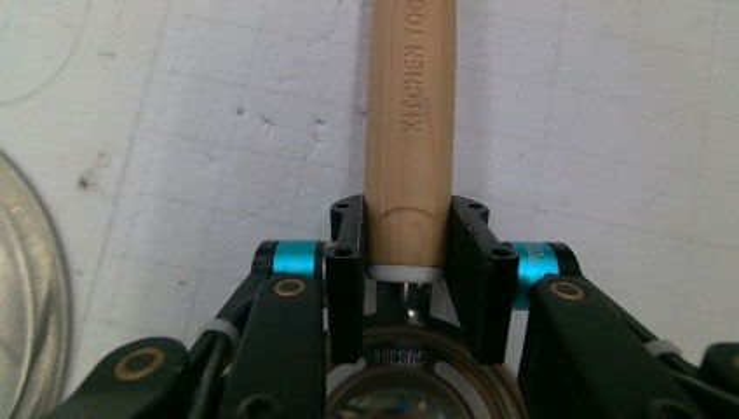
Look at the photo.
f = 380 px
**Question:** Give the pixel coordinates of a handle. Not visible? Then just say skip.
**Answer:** (x=410, y=123)

